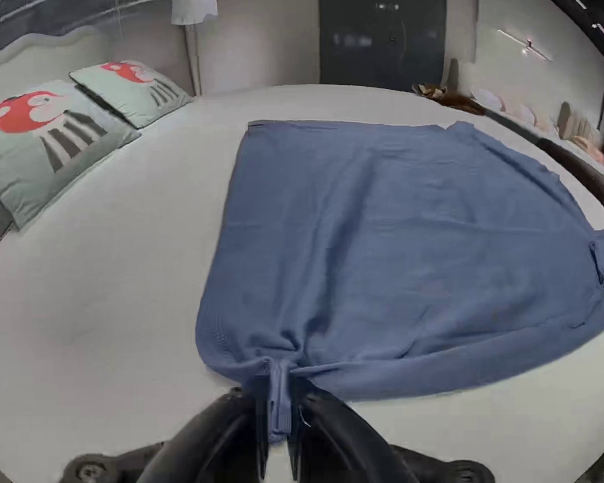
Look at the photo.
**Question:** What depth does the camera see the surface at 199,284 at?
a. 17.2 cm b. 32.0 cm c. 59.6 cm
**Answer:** a

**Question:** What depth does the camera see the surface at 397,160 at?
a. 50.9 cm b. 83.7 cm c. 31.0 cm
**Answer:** c

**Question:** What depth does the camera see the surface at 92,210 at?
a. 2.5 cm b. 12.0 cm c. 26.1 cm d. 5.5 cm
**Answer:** c

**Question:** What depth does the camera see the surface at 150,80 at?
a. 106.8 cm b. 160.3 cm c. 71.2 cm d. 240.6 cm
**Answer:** c

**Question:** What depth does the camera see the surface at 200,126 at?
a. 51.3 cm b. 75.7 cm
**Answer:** a

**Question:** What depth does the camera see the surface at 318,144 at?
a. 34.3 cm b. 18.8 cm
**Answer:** a

